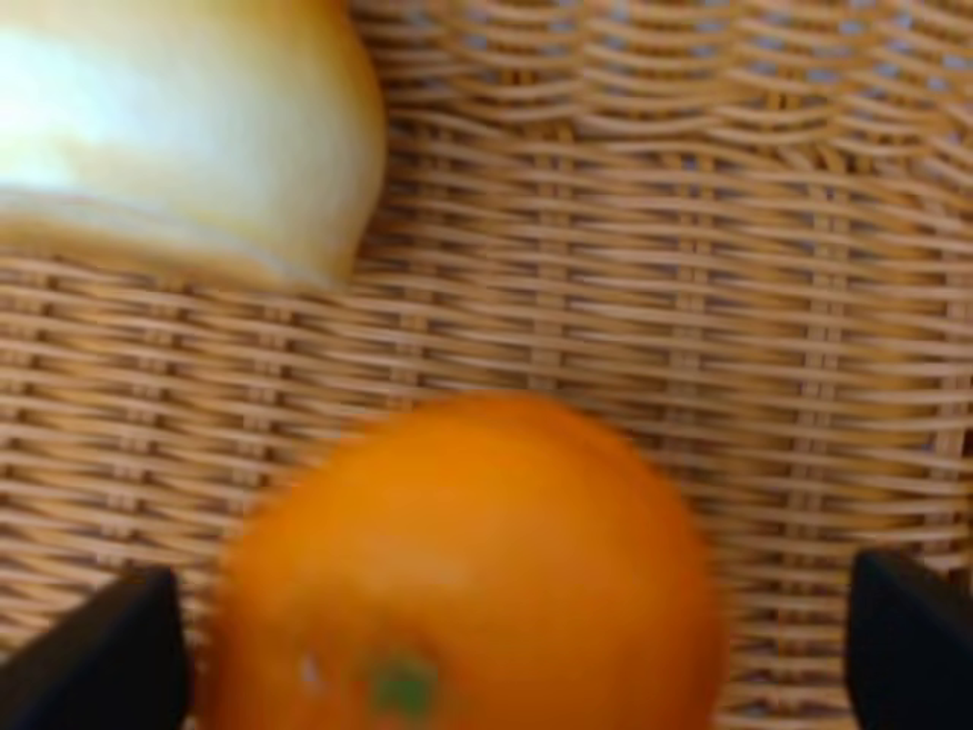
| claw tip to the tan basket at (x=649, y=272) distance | 8.3 centimetres |
